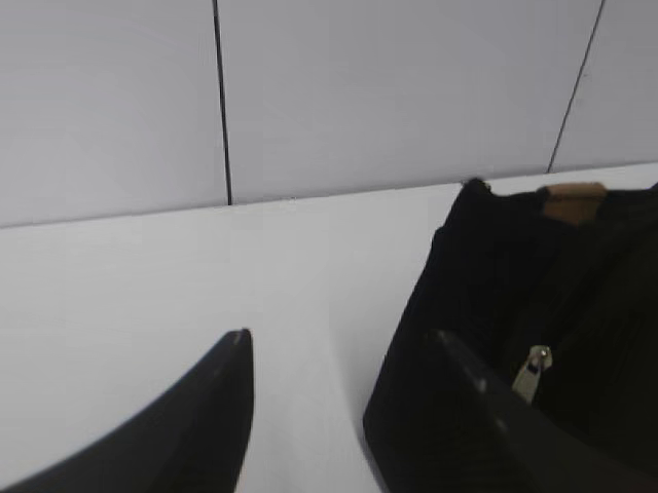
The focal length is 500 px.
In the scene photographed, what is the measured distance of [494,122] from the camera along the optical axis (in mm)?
570

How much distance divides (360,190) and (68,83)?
12.01 inches

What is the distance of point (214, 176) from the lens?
52.0 cm

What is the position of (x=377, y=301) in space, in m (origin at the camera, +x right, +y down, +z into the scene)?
(0.040, 0.060, 0.439)

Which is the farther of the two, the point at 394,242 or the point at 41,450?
the point at 394,242

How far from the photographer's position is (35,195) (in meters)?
0.487

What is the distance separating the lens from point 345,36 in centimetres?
47.8

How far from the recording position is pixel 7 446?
31.8cm

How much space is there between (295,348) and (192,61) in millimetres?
269

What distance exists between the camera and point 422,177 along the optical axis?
0.587 m

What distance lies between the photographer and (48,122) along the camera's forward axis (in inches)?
17.82

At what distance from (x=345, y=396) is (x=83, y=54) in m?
0.354

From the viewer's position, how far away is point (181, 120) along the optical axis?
481 millimetres

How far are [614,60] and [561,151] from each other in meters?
0.112

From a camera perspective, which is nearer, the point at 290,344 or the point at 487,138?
the point at 290,344

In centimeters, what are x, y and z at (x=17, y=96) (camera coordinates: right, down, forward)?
(-26.8, -11.7, 43.5)

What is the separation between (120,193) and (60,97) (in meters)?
0.105

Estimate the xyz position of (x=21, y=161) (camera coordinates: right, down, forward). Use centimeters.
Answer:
(-28.4, -6.5, 46.6)

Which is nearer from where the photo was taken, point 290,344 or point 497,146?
point 290,344

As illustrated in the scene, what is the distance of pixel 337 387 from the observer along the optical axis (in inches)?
14.42

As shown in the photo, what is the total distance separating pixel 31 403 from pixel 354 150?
14.44 inches
